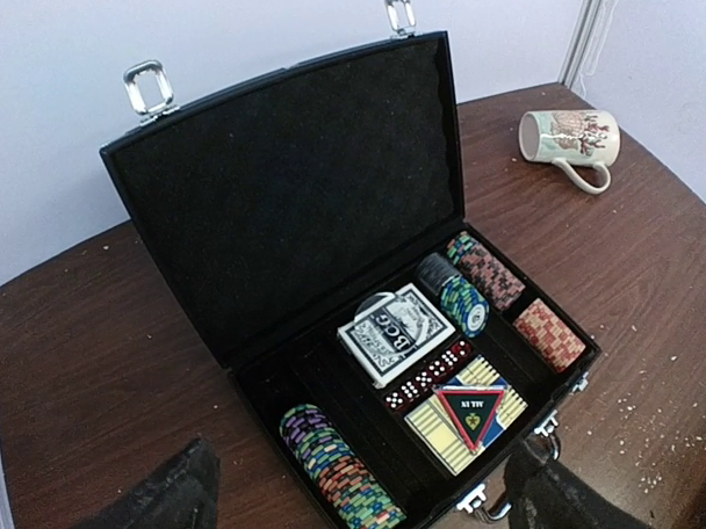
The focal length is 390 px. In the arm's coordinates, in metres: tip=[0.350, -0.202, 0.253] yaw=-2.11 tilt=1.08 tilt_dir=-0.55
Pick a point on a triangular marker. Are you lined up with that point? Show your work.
Triangular marker: pixel (470, 407)
Spot straight below the gripper: (355, 501)
Error right in the image ≈ 0.095 m
Error up in the image ≈ 0.077 m
Image right, in the arm's axes = (cos(yaw), sin(yaw)) = (cos(-2.11), sin(-2.11)) = (-0.513, -0.858)
Image up, in the arm's axes = (-sin(yaw), cos(yaw)) = (0.858, -0.513)
Move = error right × image right + error up × image up = 0.095 × (-0.513, -0.858) + 0.077 × (0.858, -0.513) = (0.017, -0.121) m
New position = tip + move = (0.350, -0.202) + (0.017, -0.121) = (0.367, -0.323) m
Length of the move = √(0.017² + (-0.121)²) = 0.122 m
Lined up (within 0.02 m)? 0.122 ≥ 0.02, so no
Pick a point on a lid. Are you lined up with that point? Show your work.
Lid: pixel (287, 182)
Spot straight below the gripper: (355, 501)
Error right in the image ≈ -0.057 m
Error up in the image ≈ 0.212 m
Image right, in the arm's axes = (cos(yaw), sin(yaw)) = (cos(-2.11), sin(-2.11)) = (-0.513, -0.858)
Image up, in the arm's axes = (-sin(yaw), cos(yaw)) = (0.858, -0.513)
Move = error right × image right + error up × image up = -0.057 × (-0.513, -0.858) + 0.212 × (0.858, -0.513) = (0.211, -0.060) m
New position = tip + move = (0.350, -0.202) + (0.211, -0.060) = (0.561, -0.262) m
Length of the move = √(0.211² + (-0.060)²) = 0.219 m
Lined up (within 0.02 m)? 0.219 ≥ 0.02, so no
